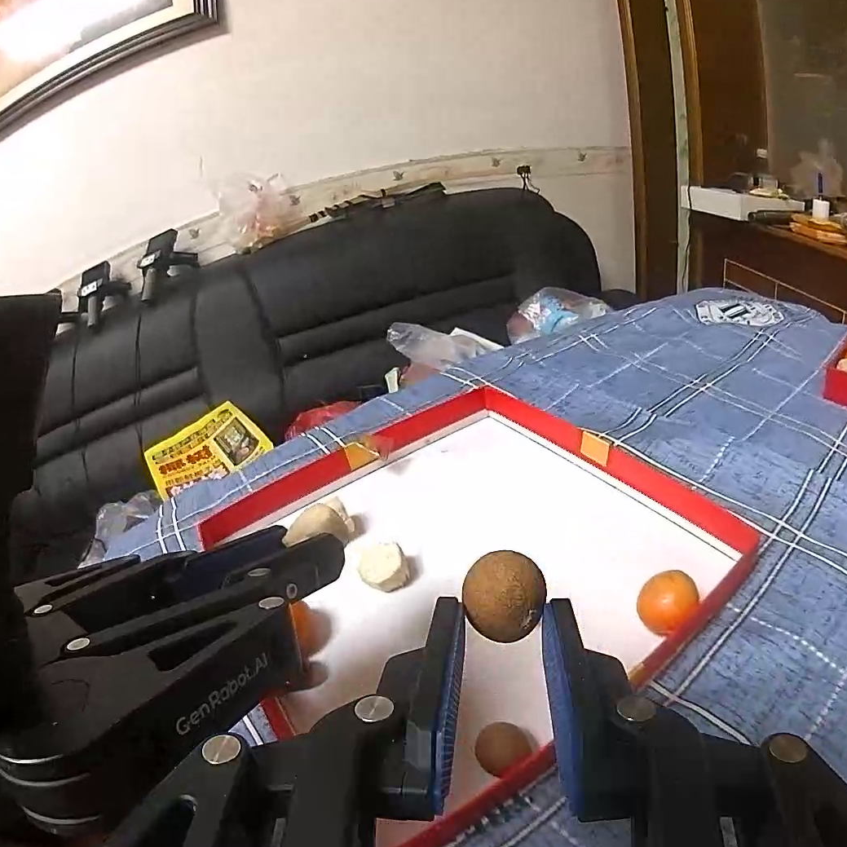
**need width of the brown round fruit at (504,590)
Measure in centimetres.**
2.0 cm

